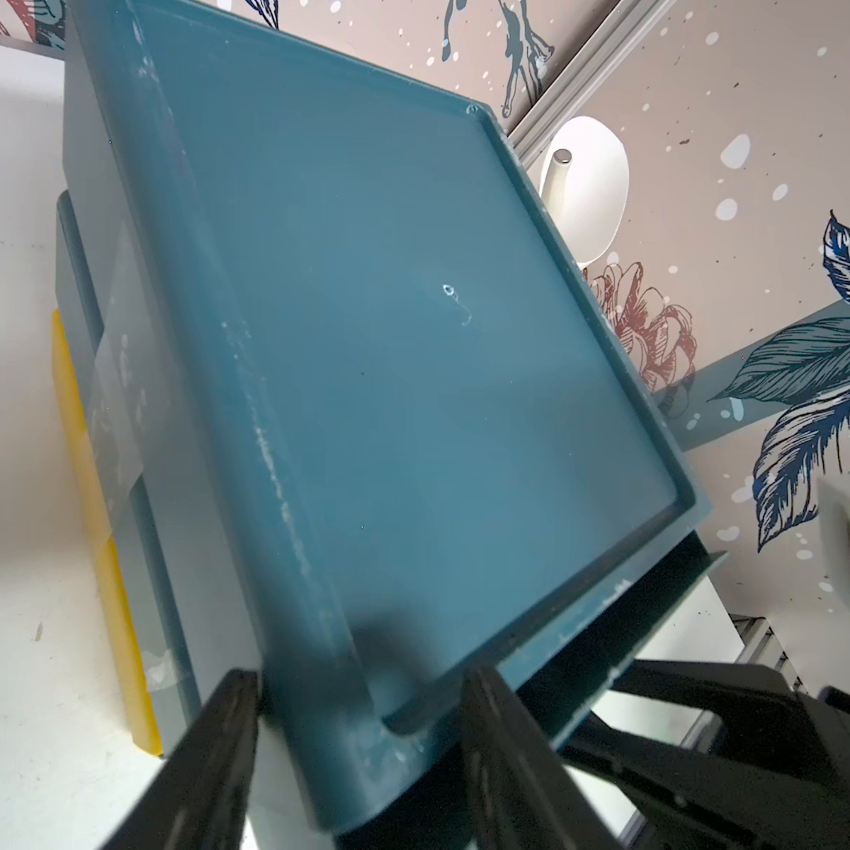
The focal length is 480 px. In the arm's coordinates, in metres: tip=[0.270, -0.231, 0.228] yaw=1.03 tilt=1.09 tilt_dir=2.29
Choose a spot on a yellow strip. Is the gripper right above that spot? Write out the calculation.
Yellow strip: pixel (132, 712)
Where the gripper would land: (363, 685)
Error right in the image: about -0.013 m
Error up in the image: about -0.003 m
Image right, in the arm's axes = (cos(yaw), sin(yaw)) = (cos(1.03), sin(1.03)) = (0.515, 0.857)
Image up, in the arm's axes = (-sin(yaw), cos(yaw)) = (-0.857, 0.515)
Move = error right * image right + error up * image up = -0.013 * (0.515, 0.857) + (-0.003) * (-0.857, 0.515) = (-0.004, -0.013) m
New position = tip + move = (0.270, -0.231) + (-0.004, -0.013) = (0.266, -0.244) m
Distance to move = sqrt((-0.004)^2 + (-0.013)^2) = 0.014 m
Lined up (within 0.02 m)? 0.014 < 0.02, so yes
